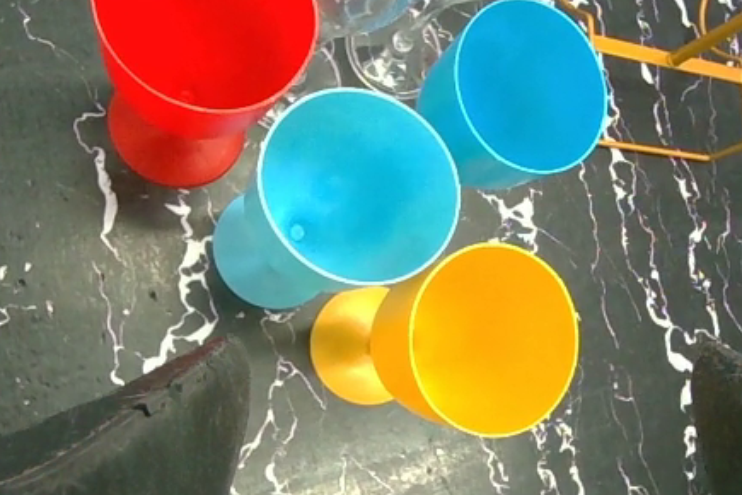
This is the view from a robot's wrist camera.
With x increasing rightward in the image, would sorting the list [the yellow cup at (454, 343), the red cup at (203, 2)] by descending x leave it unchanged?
yes
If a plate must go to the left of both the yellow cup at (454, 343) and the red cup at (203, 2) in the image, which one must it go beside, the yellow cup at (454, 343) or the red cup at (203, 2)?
the red cup
